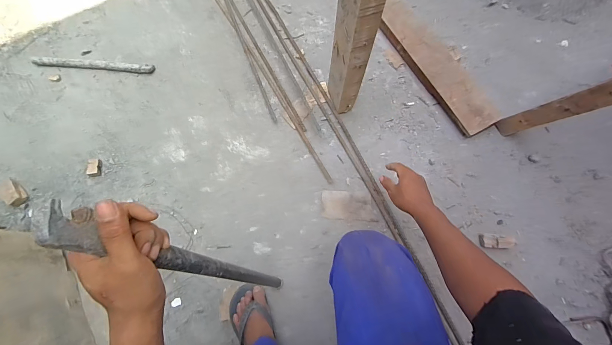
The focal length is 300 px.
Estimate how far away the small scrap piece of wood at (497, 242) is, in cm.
80.9
